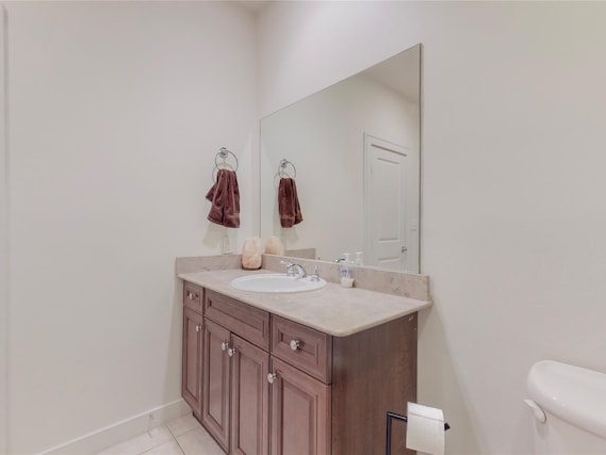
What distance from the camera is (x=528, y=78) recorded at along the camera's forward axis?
1048 mm

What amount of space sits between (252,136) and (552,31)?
5.73 feet

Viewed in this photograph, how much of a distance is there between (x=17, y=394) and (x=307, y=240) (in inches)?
64.9

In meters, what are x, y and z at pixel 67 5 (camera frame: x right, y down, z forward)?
(-1.20, -1.13, 1.53)

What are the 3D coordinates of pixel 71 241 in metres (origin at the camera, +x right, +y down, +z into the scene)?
(-1.20, 0.07, 1.55)

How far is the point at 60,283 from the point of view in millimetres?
1527

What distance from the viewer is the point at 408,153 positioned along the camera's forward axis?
4.56 ft

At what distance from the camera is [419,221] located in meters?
1.34

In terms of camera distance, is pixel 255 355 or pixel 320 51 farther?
pixel 320 51

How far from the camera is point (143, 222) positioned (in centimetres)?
178

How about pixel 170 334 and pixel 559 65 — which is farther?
pixel 170 334

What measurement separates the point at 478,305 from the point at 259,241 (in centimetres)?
141

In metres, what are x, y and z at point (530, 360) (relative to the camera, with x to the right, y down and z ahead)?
(0.77, 0.45, 1.05)

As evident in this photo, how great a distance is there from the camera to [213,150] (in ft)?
6.80

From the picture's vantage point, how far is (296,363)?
3.61ft

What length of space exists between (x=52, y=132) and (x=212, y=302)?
1168 mm

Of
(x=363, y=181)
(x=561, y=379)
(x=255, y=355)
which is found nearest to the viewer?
(x=561, y=379)

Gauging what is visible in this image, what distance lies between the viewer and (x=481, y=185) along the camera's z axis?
1162 millimetres

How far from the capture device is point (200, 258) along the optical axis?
2.00 m

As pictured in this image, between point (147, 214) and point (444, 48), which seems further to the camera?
point (147, 214)

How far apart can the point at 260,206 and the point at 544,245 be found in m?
1.69

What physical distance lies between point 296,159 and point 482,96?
3.75ft

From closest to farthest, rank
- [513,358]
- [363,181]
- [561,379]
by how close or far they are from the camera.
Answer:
[561,379]
[513,358]
[363,181]
